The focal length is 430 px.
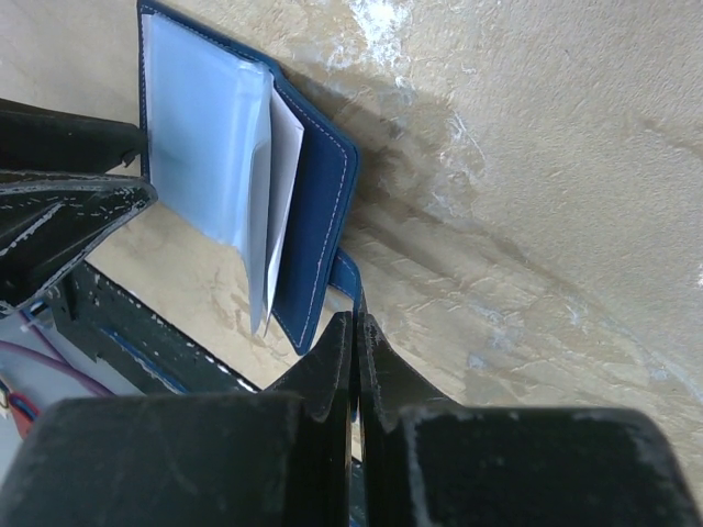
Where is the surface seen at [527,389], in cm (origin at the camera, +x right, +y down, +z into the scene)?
(7.2, 5.1, 18.4)

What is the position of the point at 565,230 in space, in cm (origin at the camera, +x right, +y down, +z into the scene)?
(7.0, -1.4, 14.8)

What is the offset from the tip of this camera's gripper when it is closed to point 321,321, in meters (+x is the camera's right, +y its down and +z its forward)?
(-0.020, 0.010, 0.085)

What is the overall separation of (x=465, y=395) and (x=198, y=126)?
0.587ft

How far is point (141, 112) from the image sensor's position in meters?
0.233

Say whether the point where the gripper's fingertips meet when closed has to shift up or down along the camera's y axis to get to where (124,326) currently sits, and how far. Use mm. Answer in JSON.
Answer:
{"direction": "down", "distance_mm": 31}

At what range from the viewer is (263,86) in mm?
173

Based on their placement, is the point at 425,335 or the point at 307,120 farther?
the point at 425,335

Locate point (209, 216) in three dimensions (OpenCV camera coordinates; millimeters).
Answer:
(-79, -28, 225)

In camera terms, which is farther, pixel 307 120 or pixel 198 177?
pixel 198 177

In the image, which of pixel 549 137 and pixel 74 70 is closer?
pixel 549 137

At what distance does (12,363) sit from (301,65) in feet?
2.251

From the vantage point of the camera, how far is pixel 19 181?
0.165m

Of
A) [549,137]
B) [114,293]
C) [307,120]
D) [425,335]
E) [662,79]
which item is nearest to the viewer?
[662,79]

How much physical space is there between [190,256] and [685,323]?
0.255 meters

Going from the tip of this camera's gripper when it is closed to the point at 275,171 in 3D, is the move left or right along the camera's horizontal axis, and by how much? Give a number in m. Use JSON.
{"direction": "left", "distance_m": 0.035}

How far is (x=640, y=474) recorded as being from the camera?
30mm

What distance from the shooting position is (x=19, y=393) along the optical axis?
0.669m

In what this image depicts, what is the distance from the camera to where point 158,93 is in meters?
0.210

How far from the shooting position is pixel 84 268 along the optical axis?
14.31 inches

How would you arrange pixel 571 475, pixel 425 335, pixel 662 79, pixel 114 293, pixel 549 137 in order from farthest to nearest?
1. pixel 114 293
2. pixel 425 335
3. pixel 549 137
4. pixel 662 79
5. pixel 571 475

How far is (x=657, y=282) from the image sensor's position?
0.457 feet

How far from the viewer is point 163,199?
244 mm

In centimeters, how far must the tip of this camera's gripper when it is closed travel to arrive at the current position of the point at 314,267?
4.2

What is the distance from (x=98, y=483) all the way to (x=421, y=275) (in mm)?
164

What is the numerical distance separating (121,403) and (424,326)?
173 mm

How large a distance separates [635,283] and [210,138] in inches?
7.21
